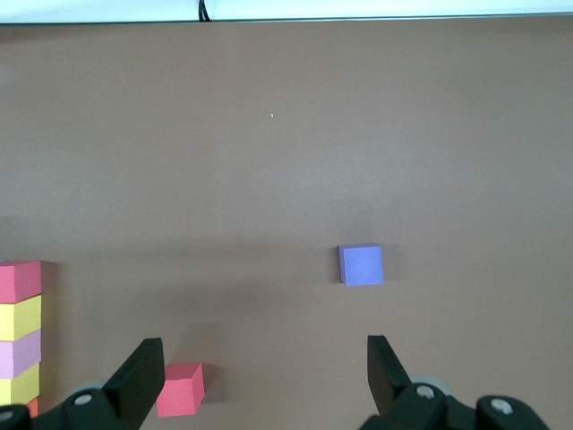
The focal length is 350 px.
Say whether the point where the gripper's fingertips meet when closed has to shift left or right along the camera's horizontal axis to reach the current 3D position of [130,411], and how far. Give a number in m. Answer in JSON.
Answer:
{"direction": "left", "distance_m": 0.044}

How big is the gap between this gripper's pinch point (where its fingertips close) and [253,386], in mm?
512

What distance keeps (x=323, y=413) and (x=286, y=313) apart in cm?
19.1

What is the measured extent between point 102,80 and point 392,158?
0.525 metres

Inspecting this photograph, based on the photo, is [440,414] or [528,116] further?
[528,116]

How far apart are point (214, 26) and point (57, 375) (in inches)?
26.75

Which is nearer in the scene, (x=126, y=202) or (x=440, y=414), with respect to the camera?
(x=440, y=414)

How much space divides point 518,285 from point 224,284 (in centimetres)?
51.6

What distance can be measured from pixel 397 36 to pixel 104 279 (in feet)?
2.182

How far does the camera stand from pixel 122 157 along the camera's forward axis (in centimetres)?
60.4

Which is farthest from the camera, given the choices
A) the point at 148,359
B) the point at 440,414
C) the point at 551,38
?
the point at 551,38

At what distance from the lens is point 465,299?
60.3cm

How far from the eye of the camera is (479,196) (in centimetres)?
59.8

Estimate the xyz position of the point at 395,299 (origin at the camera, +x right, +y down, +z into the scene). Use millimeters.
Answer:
(186, 146, 605)

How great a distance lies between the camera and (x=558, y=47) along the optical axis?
0.590m

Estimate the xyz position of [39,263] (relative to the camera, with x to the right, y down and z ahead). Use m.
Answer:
(-0.443, 0.084, 0.611)

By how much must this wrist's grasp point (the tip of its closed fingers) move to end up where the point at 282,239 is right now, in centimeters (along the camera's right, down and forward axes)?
(0.0, -1.9, 44.1)

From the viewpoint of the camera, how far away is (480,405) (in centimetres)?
9.7

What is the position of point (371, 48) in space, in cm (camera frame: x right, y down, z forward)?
(14.2, -28.9, 59.5)

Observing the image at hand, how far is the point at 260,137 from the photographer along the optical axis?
1.972 feet

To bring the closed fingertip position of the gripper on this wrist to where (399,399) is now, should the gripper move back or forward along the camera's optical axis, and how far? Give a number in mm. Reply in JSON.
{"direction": "back", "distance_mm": 61}

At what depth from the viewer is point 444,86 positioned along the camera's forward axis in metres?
0.595

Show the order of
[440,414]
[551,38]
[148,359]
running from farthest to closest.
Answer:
1. [551,38]
2. [148,359]
3. [440,414]

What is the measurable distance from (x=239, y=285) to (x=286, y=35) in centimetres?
44.2

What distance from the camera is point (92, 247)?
609mm

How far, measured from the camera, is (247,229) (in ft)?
1.984
